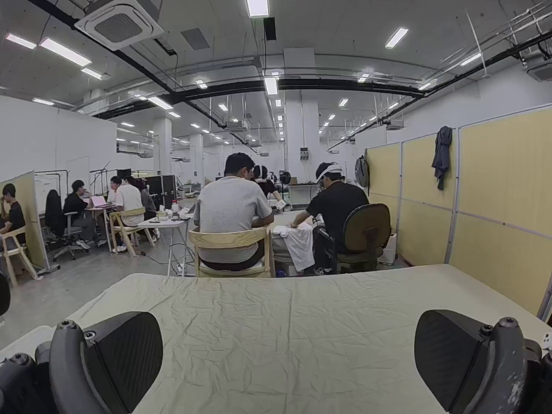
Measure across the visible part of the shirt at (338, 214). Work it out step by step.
Real size ≈ 43.0 cm
Edge pixels: (324, 227), (364, 192)
Size in pixels = √((364 - 324)² + (227 - 192)²) = 53 px
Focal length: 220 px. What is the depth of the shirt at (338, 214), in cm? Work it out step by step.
Depth = focal length × real size / size in pixels = 220 × 43.0 / 53 = 178.5 cm
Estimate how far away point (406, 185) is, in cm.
229.5
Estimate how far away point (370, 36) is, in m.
5.219
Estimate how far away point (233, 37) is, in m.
5.162
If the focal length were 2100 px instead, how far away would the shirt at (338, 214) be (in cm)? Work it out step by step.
Depth = focal length × real size / size in pixels = 2100 × 43.0 / 53 = 1703.8 cm
